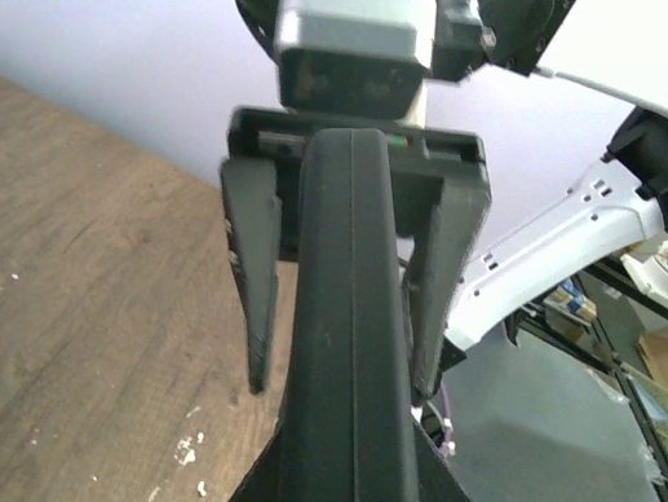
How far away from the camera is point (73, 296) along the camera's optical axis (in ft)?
1.524

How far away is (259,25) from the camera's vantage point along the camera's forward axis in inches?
9.61

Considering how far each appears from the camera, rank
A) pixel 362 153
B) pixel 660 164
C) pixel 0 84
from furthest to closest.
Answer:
pixel 0 84
pixel 660 164
pixel 362 153

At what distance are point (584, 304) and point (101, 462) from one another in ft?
2.942

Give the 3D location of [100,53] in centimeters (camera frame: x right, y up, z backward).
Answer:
(-31.2, 26.3, -68.1)

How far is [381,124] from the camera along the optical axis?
0.635ft

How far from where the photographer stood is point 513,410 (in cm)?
66.1

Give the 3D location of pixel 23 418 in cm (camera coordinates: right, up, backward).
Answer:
(-22.5, -12.2, -36.8)

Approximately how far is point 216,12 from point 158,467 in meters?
0.529

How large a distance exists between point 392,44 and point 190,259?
47.6cm

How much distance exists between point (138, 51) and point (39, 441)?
51.0cm

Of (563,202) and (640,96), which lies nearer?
(640,96)

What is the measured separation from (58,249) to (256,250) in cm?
40.5

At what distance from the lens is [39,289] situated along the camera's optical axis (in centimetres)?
45.4

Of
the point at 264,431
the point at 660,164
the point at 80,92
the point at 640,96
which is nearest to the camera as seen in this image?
the point at 640,96

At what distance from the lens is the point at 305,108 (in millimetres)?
188

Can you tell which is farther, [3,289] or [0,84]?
[0,84]

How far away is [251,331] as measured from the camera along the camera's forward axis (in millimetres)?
166

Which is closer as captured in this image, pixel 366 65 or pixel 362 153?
pixel 362 153

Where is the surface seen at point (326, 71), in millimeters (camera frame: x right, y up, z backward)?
(-2, 54, -155)

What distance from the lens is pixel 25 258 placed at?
0.469 meters

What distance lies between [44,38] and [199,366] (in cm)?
51.1

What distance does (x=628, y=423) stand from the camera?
78.4 cm
